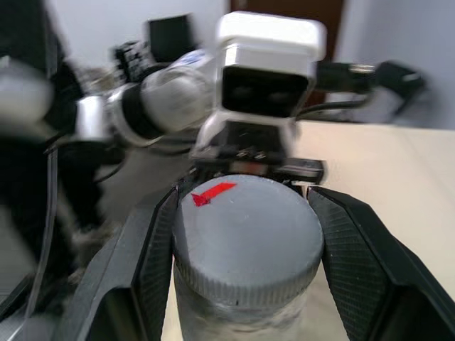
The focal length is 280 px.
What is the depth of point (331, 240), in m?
0.083
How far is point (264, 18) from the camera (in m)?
0.128
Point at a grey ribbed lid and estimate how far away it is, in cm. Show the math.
Location: (249, 246)
Edges: (174, 233), (322, 248)
Span in pixels = √((322 - 174)² + (248 - 233)²) = 149 px
True span ≈ 4.3 cm
Distance from the camera = focal length × true span / span in pixels = 280 × 4.3 / 149 = 8.1 cm
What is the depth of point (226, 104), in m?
0.162
